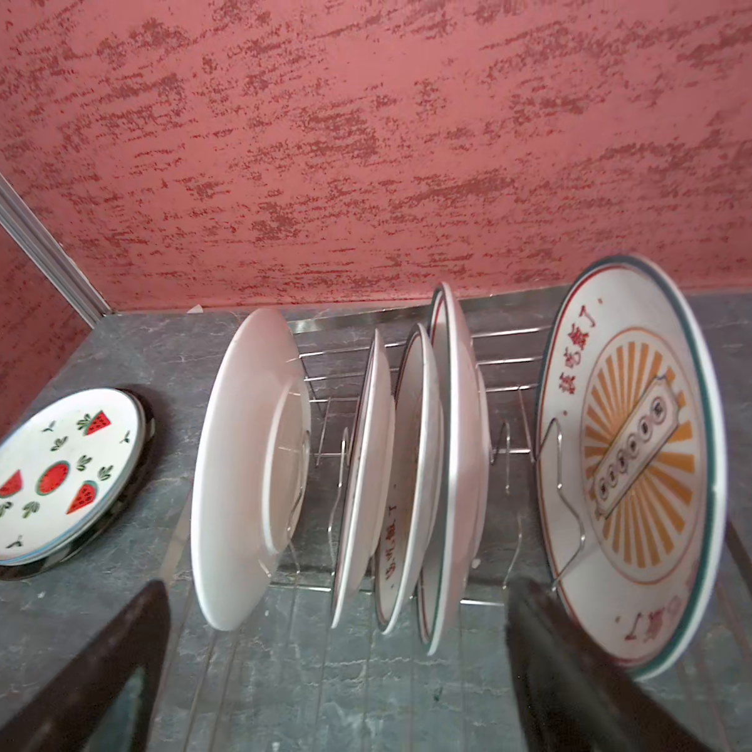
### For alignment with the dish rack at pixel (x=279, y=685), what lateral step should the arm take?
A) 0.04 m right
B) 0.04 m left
B

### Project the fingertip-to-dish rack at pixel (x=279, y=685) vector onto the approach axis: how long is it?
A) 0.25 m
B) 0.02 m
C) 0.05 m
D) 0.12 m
D

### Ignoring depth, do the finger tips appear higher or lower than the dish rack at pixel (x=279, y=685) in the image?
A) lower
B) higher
B

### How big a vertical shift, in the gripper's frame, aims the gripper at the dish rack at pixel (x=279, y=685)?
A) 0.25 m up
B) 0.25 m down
B

